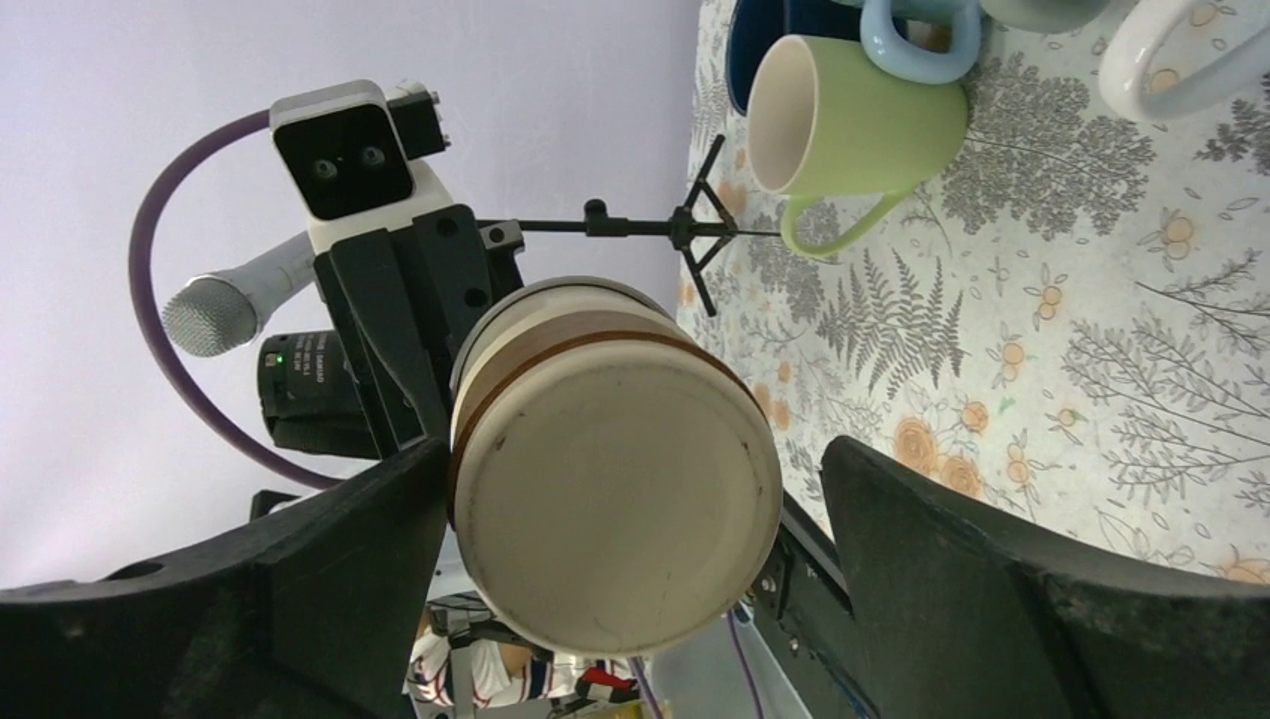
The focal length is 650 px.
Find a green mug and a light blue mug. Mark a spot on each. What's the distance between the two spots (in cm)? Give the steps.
Green mug: pixel (857, 131), depth ≈ 32.7 cm
Light blue mug: pixel (923, 66), depth ≈ 31.5 cm
Difference in the image plane ≈ 4.0 cm
Depth difference = 32.7 - 31.5 = 1.2 cm
Straight-line distance = √(difference in the image plane² + depth difference²) = √(4.0² + 1.2²) = 4.2 cm
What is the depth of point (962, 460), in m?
0.370
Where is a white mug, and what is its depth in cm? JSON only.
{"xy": [1224, 75], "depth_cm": 20.2}
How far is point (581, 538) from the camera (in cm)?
12.0
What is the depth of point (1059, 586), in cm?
6.4
